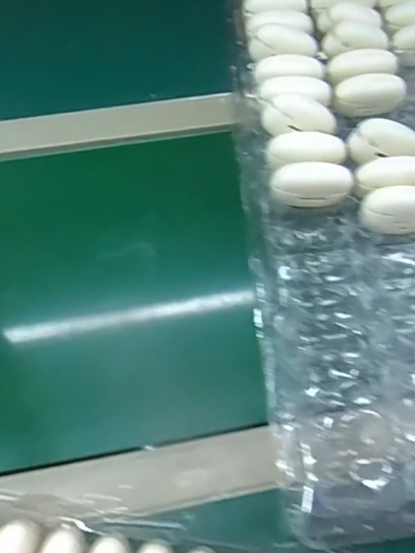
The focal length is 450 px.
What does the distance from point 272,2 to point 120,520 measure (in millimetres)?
498

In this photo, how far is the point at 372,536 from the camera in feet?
0.99

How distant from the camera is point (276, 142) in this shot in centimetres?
38.5

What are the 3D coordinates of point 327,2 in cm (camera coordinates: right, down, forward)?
(13.1, -29.8, 45.0)

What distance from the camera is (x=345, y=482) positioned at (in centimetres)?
30.9

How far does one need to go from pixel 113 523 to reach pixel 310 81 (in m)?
0.40

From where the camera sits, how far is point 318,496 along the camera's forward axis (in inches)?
12.09

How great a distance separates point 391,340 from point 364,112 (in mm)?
221

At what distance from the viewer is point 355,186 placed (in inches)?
14.67

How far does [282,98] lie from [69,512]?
14.36 inches

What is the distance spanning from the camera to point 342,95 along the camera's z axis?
0.41m

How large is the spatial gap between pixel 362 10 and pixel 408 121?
12.3 centimetres

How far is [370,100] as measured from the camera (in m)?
0.41

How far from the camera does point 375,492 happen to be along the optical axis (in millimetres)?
306

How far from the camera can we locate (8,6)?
58.4 centimetres

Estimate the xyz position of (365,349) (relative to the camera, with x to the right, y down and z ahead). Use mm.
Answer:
(130, 57, 353)

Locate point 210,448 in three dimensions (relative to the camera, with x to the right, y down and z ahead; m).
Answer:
(0.006, 0.131, 0.361)

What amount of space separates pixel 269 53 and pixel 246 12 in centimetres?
7.3
